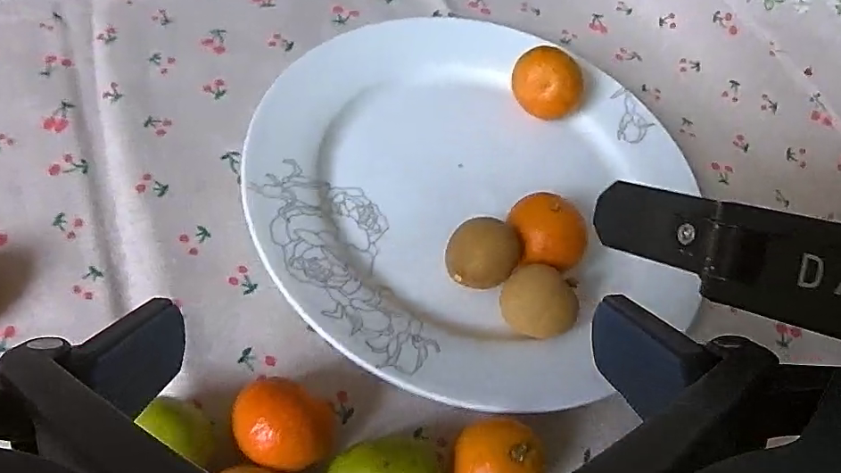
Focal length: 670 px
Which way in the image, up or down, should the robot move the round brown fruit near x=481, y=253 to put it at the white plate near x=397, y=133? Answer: up
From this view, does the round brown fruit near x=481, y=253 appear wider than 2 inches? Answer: Nope
